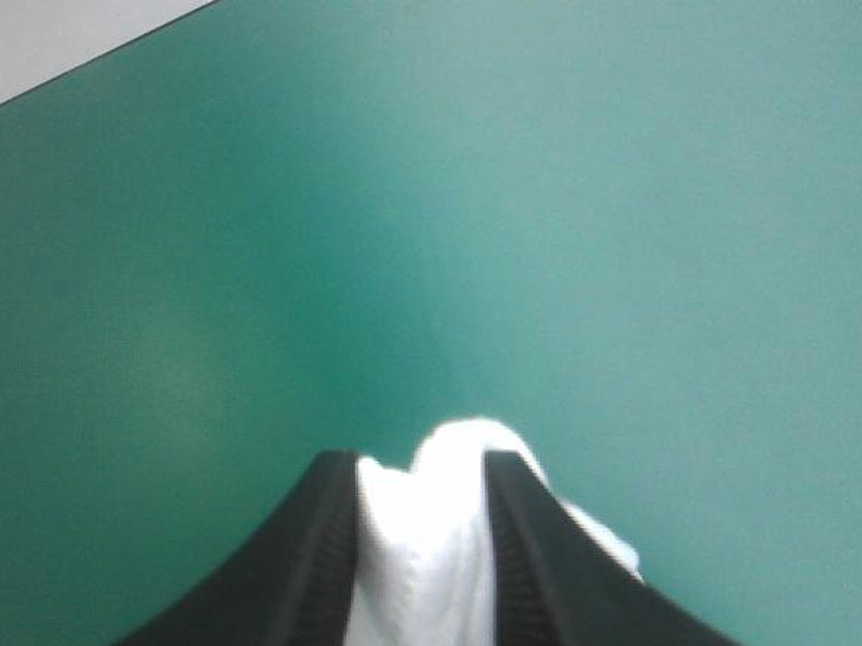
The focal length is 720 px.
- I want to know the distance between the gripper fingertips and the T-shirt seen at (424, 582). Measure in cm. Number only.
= 1.2
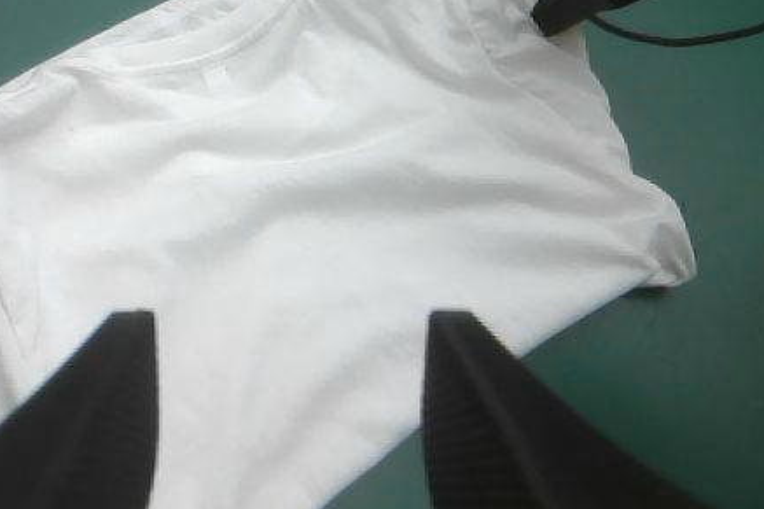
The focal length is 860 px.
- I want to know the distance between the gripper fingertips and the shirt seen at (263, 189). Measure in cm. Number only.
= 38.2
